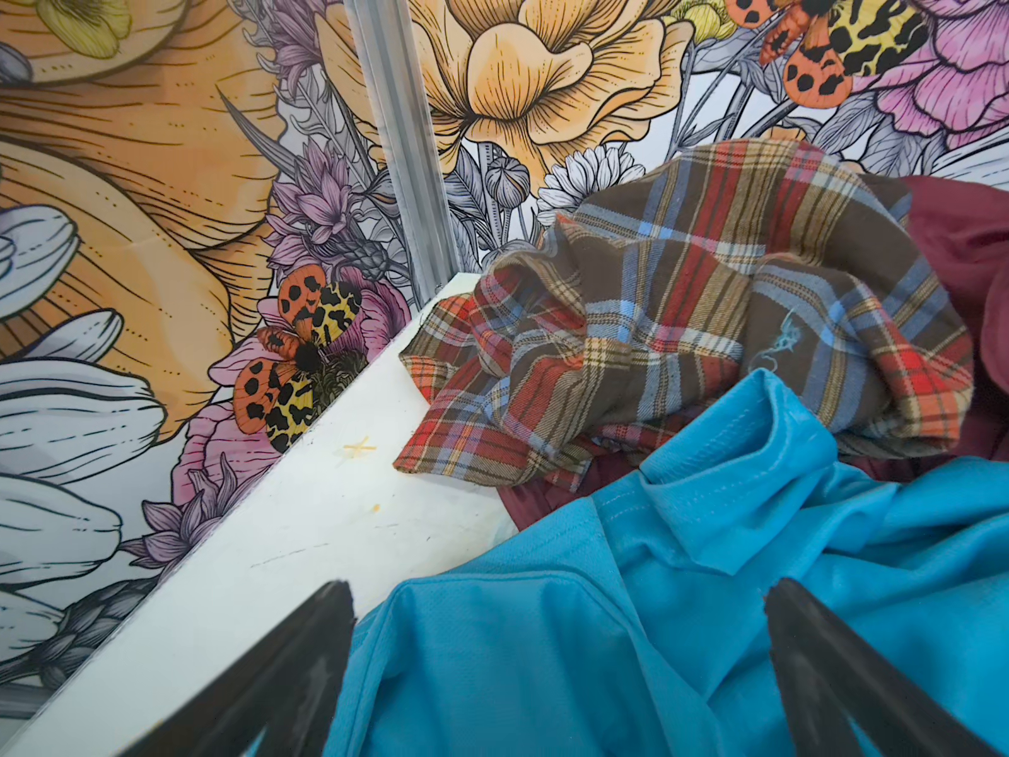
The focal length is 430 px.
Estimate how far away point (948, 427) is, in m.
0.161
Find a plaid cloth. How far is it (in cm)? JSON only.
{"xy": [780, 272], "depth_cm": 19.9}
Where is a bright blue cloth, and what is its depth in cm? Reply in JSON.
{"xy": [591, 642], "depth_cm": 16.4}
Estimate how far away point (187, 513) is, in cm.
29.0
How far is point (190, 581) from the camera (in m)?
0.226
